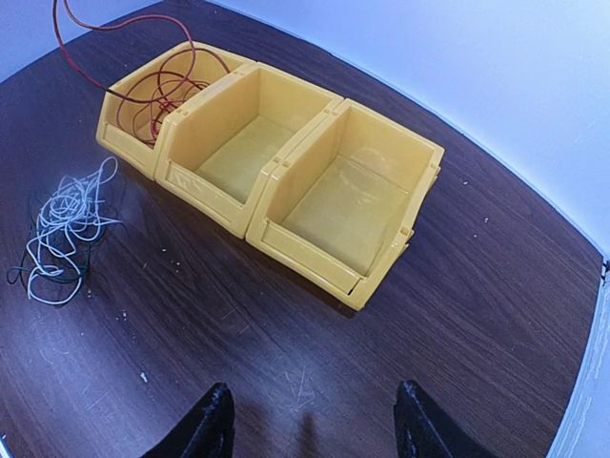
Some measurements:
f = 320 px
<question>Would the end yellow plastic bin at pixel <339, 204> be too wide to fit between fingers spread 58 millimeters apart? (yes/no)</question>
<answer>Yes.</answer>
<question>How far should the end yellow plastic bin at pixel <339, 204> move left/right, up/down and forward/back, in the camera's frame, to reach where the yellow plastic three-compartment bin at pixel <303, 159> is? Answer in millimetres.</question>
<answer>Left by 38 millimeters; up by 36 millimeters; back by 65 millimeters.</answer>
